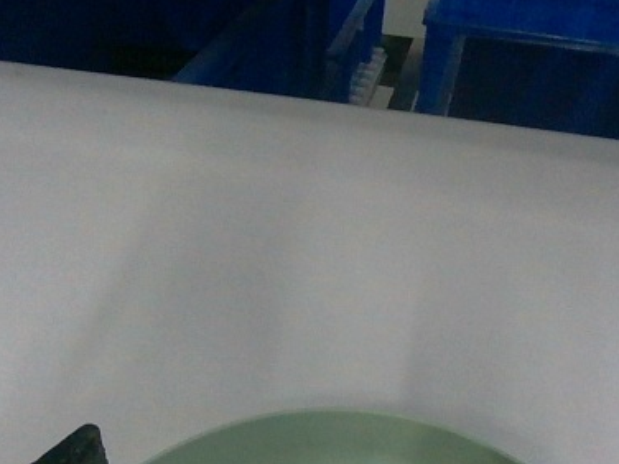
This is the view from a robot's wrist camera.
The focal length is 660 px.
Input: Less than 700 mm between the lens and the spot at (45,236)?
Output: Yep.
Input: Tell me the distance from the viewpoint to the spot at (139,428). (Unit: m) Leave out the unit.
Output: 0.209
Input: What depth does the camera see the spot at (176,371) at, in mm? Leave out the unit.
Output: 224
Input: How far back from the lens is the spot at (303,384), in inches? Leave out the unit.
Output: 8.6
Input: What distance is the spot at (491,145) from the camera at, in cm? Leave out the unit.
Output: 30.8
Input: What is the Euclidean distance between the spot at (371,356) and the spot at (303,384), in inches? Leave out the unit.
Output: 1.0
